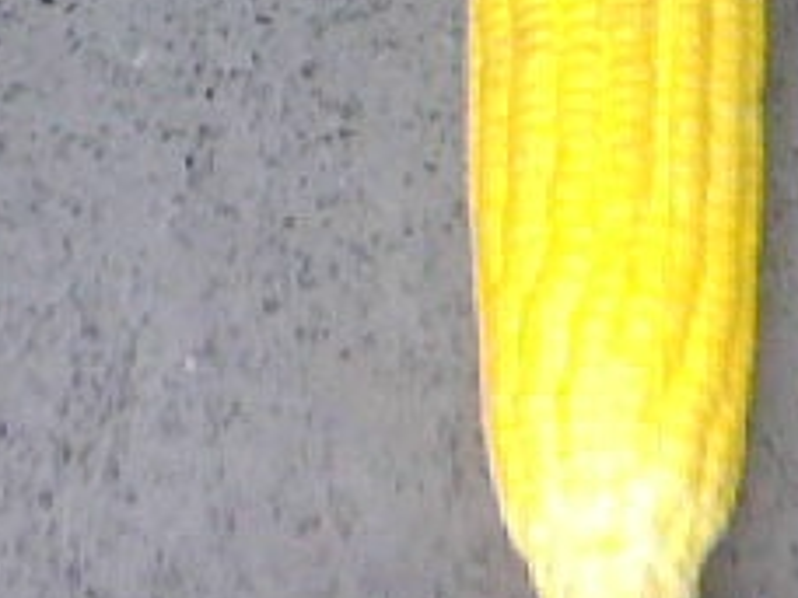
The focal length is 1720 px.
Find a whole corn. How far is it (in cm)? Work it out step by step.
Pixel: (617, 155)
Opposite edges: (470, 220), (764, 220)
Size in pixels = 764 - 470 = 294 px
Physical size ≈ 4.8 cm
Distance from the camera = focal length · physical size / size in pixels = 1720 · 4.8 / 294 = 28.1 cm
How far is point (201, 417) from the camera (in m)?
0.301
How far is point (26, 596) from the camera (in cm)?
28.8
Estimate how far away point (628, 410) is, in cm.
26.1
